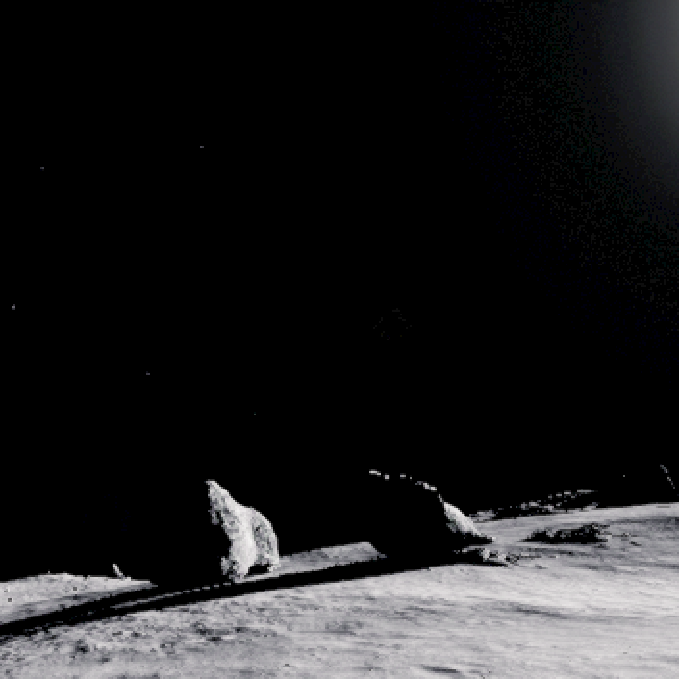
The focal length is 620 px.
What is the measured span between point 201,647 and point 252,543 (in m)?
23.9

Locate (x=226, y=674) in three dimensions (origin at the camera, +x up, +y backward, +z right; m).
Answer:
(-6.16, -10.35, -2.08)

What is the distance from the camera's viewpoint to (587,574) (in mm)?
30669

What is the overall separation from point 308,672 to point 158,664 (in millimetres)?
3925

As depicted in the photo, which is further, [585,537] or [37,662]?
[585,537]

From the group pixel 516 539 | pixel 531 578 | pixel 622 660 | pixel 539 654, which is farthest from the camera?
pixel 516 539

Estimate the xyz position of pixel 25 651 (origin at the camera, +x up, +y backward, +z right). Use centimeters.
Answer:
(-925, -1613, -921)

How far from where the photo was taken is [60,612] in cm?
3164

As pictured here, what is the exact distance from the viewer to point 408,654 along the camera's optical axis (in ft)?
36.5

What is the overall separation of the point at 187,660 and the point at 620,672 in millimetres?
8173

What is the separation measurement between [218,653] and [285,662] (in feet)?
8.53

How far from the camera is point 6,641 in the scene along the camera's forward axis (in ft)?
70.3

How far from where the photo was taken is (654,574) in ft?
99.8

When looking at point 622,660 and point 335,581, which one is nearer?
point 622,660

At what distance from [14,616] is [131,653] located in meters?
27.8

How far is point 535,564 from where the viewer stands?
34023 mm

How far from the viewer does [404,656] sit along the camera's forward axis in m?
10.9

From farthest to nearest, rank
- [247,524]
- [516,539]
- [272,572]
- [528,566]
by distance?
[516,539] → [272,572] → [247,524] → [528,566]

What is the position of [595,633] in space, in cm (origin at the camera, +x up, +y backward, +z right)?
(-659, -1352, 551)

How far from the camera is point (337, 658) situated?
11073 millimetres

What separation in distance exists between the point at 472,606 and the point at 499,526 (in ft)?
138

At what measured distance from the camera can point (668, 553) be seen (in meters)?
36.9
